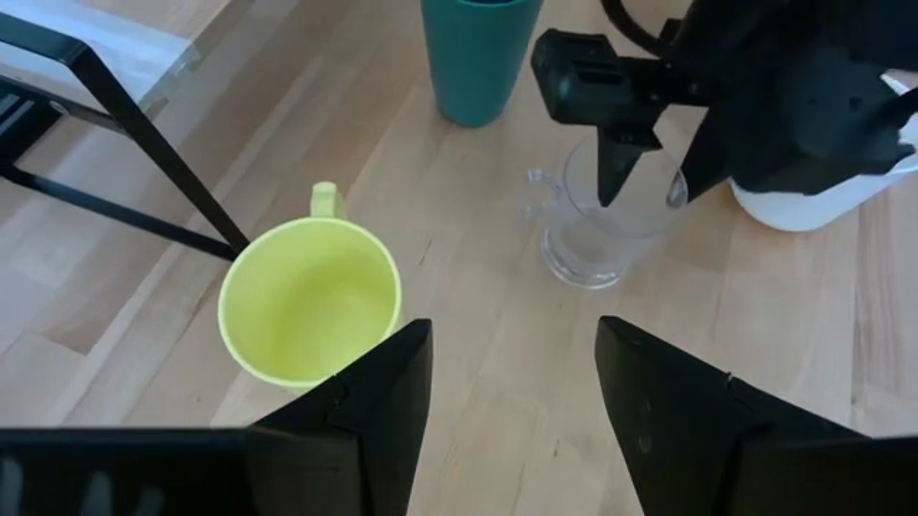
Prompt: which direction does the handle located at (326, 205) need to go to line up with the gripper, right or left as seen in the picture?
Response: right

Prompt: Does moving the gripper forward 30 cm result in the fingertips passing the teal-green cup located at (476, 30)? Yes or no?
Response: Yes

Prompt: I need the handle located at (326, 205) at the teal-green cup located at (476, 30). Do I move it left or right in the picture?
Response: right

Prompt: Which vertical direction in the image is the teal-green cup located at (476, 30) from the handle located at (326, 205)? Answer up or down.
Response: up

